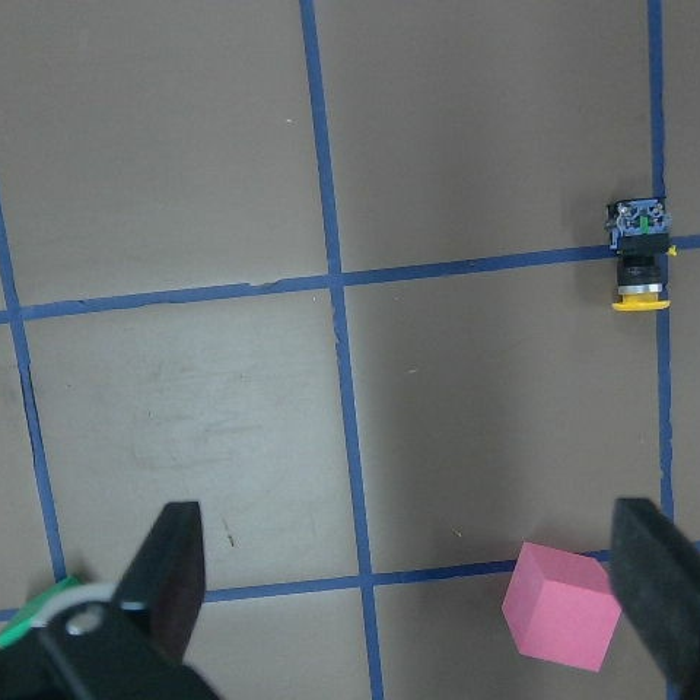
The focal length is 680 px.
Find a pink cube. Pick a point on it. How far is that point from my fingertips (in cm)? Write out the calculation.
Where the fingertips would meet: at (406, 513), depth ≈ 15.9 cm
Pink cube: at (560, 608), depth ≈ 47.4 cm
Forward = object depth − fingertip depth = 47.4 − 15.9 = 31.5 cm
Right of the fingertips ≈ 13.0 cm
Down from the fingertips ≈ 14.3 cm
Straight-line distance = √(forward² + right² + down²) = √(31.5² + 13.0² + 14.3²) = 37.0 cm
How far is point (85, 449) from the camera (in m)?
0.519
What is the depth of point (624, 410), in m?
0.518
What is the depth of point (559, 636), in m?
0.477
